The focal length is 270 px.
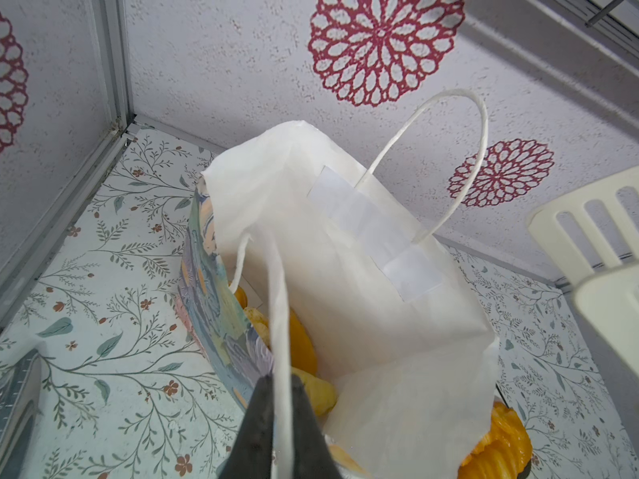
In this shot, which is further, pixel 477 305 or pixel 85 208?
pixel 85 208

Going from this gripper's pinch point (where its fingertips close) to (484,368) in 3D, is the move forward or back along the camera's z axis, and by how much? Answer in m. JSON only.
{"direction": "forward", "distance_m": 0.095}

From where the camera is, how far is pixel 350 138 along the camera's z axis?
530 mm

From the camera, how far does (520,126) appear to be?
513 mm

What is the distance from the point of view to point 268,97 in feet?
1.52

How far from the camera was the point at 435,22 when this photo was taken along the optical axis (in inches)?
15.40

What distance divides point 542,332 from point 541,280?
17.4 cm

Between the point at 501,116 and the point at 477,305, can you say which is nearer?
the point at 477,305

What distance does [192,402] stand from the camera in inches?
12.23

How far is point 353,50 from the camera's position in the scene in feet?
1.35

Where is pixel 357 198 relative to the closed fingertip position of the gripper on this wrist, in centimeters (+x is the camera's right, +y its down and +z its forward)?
(4.2, -8.1, 12.9)

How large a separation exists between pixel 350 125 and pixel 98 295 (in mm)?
474

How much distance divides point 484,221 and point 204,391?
696 millimetres

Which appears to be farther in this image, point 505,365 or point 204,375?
point 505,365

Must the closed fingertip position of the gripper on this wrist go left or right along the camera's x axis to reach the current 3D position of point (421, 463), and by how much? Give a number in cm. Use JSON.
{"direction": "right", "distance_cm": 7.2}

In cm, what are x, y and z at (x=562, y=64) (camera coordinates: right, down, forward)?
(34.2, -23.5, 43.5)

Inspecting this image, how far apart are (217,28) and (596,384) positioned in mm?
1026

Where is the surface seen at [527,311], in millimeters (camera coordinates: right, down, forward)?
(491, 161, 722)

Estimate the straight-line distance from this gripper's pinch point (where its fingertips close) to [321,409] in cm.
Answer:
21.5

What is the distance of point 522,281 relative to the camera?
0.78 m

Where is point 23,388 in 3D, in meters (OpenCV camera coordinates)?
(-0.293, 0.139, 0.229)

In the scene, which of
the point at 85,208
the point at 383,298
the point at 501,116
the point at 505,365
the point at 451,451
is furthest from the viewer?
the point at 505,365

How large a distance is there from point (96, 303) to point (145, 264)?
0.07m

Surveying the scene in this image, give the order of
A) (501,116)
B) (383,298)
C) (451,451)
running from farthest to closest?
(501,116) > (383,298) > (451,451)

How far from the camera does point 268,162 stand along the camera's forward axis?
0.688ft

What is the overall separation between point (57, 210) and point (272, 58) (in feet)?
1.28

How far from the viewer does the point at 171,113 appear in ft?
1.57
